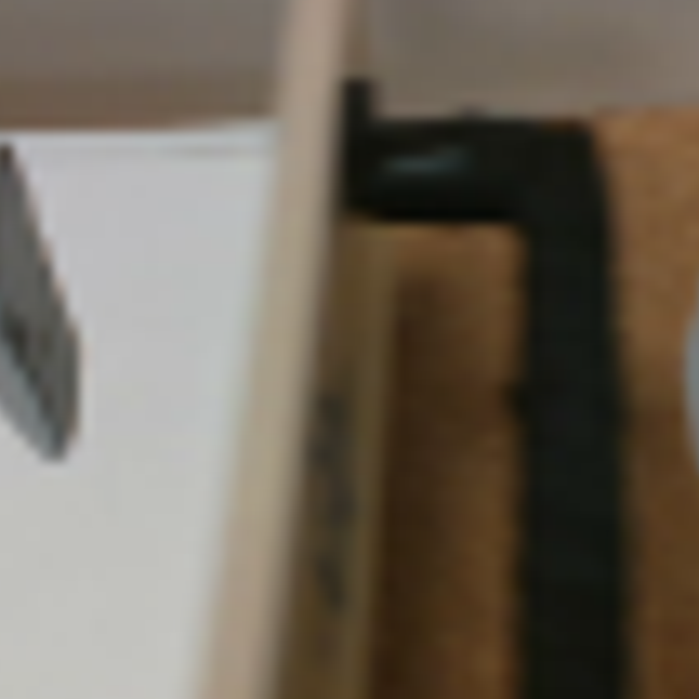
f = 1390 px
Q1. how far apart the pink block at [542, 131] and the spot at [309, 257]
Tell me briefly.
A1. I can't spot any pink block.

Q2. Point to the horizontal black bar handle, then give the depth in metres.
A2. [573, 494], 0.34 metres

